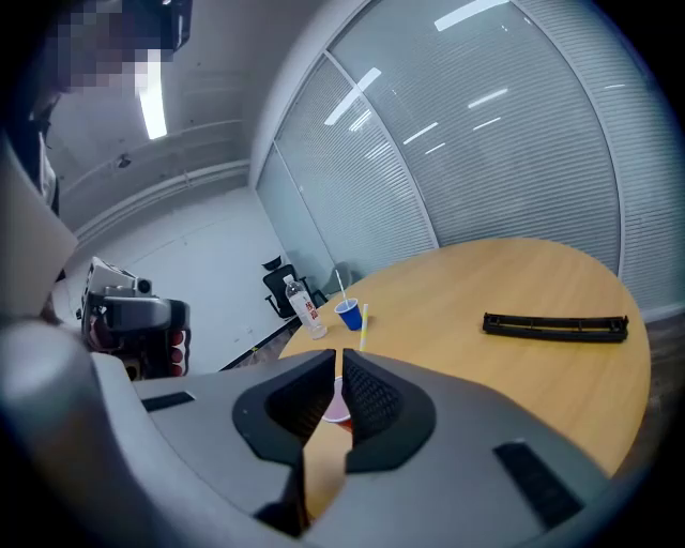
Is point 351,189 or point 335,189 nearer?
point 351,189

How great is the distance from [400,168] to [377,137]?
0.262m

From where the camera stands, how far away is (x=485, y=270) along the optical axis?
41.0cm

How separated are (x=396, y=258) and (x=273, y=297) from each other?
84.99 inches

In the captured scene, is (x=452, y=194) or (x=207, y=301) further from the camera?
(x=207, y=301)

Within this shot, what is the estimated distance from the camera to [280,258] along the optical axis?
2704 mm

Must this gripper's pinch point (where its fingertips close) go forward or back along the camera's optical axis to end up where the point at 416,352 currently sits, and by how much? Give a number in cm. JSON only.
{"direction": "forward", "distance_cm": 18.2}

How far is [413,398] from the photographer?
0.060 meters

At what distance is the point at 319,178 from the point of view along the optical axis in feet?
4.482

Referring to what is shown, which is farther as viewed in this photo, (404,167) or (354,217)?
(354,217)

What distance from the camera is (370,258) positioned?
1.410 metres

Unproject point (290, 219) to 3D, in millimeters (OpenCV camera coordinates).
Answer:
(-692, -678, 2048)

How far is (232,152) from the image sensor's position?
2137 mm

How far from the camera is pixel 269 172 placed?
1.890 meters

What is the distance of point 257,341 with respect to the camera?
238.4cm

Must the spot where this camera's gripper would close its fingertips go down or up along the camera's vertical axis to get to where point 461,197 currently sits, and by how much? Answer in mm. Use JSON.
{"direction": "up", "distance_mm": 452}

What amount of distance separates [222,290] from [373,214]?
2.449m

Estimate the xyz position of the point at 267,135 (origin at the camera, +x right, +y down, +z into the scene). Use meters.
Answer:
(-0.921, -1.653, 1.526)

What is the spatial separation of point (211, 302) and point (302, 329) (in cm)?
235.6

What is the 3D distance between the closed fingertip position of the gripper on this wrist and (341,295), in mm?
718

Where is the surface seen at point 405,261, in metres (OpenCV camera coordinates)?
(0.353, -0.052, 0.880)

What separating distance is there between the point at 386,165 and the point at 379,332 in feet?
3.290

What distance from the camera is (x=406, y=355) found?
0.297m

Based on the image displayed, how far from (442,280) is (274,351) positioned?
2.414 metres

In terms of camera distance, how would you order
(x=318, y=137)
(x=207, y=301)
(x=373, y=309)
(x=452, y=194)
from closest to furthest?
(x=373, y=309)
(x=452, y=194)
(x=318, y=137)
(x=207, y=301)

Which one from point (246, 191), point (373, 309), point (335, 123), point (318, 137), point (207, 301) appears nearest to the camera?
point (373, 309)

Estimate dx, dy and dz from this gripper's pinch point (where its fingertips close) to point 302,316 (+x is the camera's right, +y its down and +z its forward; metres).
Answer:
(-0.121, 0.092, 0.391)
